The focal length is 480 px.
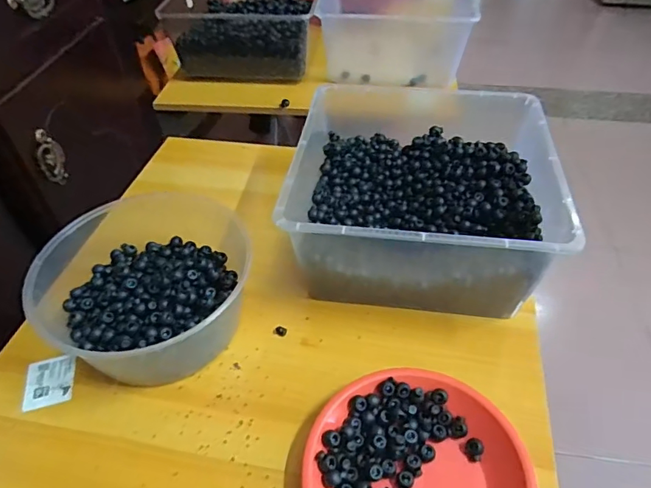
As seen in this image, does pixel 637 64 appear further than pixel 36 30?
Yes

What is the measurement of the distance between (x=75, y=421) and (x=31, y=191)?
0.353 metres

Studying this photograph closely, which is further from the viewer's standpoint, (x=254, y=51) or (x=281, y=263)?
(x=254, y=51)

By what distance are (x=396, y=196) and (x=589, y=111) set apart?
4.525 feet

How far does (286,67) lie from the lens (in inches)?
35.84

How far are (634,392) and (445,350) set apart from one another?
30.07 inches

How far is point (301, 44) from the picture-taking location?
2.893 ft

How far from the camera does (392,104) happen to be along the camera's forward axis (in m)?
0.931

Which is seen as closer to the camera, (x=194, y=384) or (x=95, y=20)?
(x=194, y=384)

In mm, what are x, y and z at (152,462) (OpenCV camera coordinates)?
(-164, 207, 452)

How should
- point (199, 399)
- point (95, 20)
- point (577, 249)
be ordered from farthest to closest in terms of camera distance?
1. point (95, 20)
2. point (199, 399)
3. point (577, 249)

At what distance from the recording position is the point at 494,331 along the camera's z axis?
539mm

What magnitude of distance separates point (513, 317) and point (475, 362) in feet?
0.247

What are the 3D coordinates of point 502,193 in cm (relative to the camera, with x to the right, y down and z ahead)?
(21.4, -6.2, 57.7)

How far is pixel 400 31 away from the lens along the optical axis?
1.031 meters

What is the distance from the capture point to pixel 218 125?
1624 millimetres

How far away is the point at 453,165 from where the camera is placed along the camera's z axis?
24.88 inches

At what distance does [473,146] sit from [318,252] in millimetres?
271

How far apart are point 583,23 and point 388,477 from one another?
2240 mm

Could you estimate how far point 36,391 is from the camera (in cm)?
50.5

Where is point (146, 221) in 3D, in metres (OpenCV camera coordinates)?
(-0.225, -0.029, 0.599)

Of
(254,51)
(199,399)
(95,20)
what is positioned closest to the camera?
(199,399)

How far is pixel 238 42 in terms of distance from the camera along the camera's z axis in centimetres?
89.1
